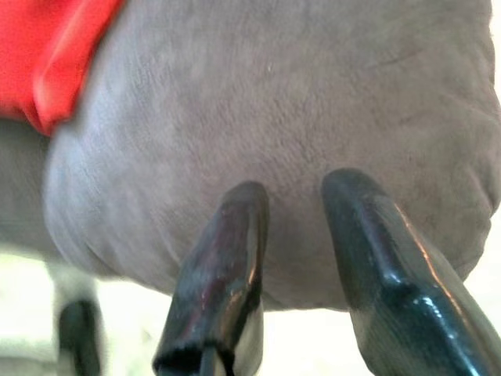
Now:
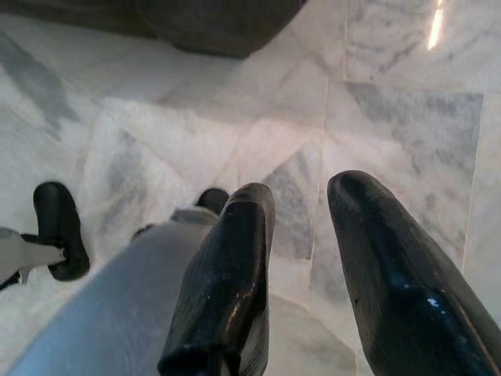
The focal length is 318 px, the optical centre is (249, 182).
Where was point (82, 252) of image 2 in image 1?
out of view
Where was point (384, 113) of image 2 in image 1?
hidden
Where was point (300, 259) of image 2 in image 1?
out of view
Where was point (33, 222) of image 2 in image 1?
out of view
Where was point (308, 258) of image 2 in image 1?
out of view
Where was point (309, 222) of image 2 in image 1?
out of view
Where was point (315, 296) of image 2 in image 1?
out of view
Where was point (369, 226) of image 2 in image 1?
on the gripper
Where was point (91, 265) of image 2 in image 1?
out of view
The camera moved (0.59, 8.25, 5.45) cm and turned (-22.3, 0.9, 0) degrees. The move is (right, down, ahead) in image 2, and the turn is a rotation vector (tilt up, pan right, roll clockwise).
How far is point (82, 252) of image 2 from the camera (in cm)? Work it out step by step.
Same point in image 1: out of view, so can't triangulate
Depth ≈ 62.1 cm
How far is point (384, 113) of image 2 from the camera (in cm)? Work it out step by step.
Same point in image 1: hidden, so can't triangulate
Depth ≈ 62.6 cm
